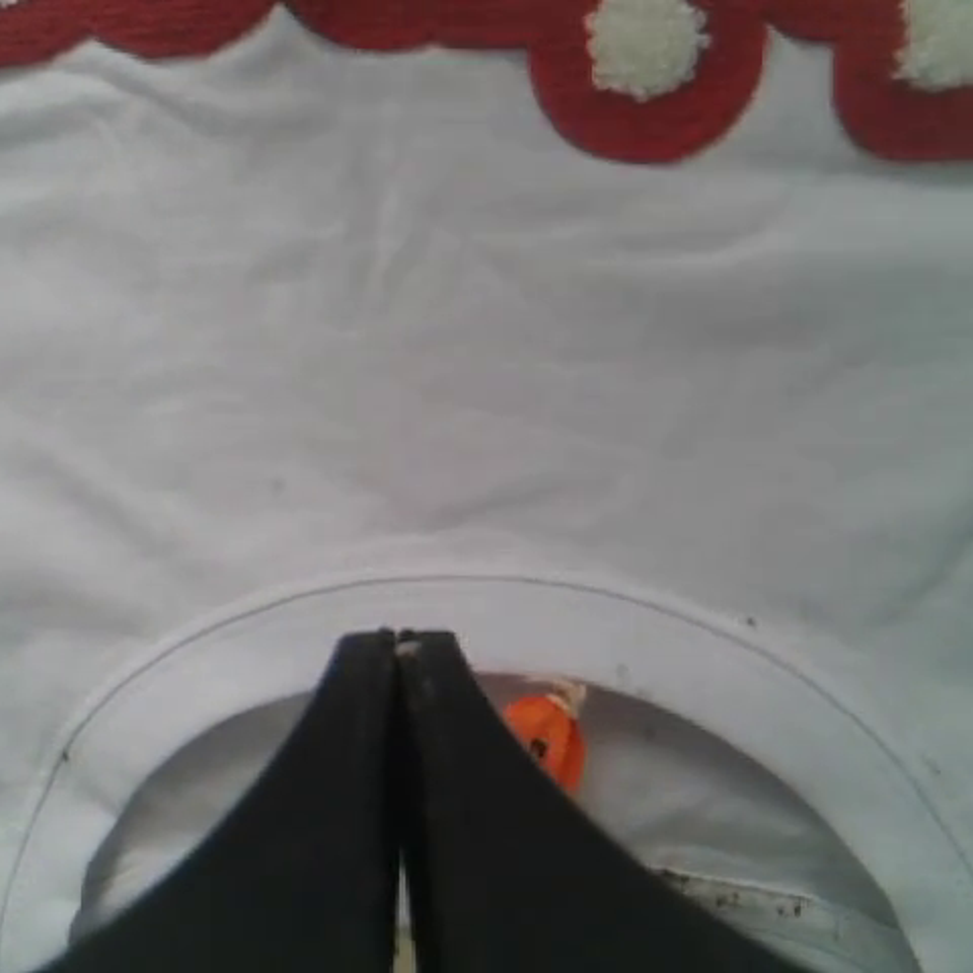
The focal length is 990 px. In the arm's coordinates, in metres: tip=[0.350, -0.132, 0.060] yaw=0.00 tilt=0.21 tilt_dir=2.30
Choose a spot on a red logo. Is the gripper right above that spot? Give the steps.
Red logo: at (635, 130)
Spot straight below the gripper: (447, 528)
Gap right in the picture ≈ 0.032 m
Gap up in the picture ≈ 0.073 m
Picture right, in the arm's axes = (cos(yaw), sin(yaw)) = (cos(0.00), sin(0.00)) = (1.000, 0.000)
Picture up, in the arm's axes = (-sin(yaw), cos(yaw)) = (0.000, 1.000)
Move = gap right × picture right + gap up × picture up = 0.032 × (1.000, 0.000) + 0.073 × (0.000, 1.000) = (0.032, 0.073) m
Target = tip + move = (0.350, -0.132) + (0.032, 0.073) = (0.382, -0.059) m
Length of the move = √(0.032² + 0.073²) = 0.080 m
Lined up (within 0.02 m)? 0.080 ≥ 0.02, so no
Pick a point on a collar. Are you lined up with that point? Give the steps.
Collar: at (712, 667)
Spot straight below the gripper: (447, 528)
Gap right in the picture ≈ 0.050 m
Gap up in the picture ≈ -0.022 m
Picture right, in the arm's axes = (cos(yaw), sin(yaw)) = (cos(0.00), sin(0.00)) = (1.000, 0.000)
Picture up, in the arm's axes = (-sin(yaw), cos(yaw)) = (0.000, 1.000)
Move = gap right × picture right + gap up × picture up = 0.050 × (1.000, 0.000) + (-0.022) × (0.000, 1.000) = (0.050, -0.022) m
Target = tip + move = (0.350, -0.132) + (0.050, -0.022) = (0.400, -0.154) m
Length of the move = √(0.050² + (-0.022)²) = 0.055 m
Lined up (within 0.02 m)? 0.055 ≥ 0.02, so no
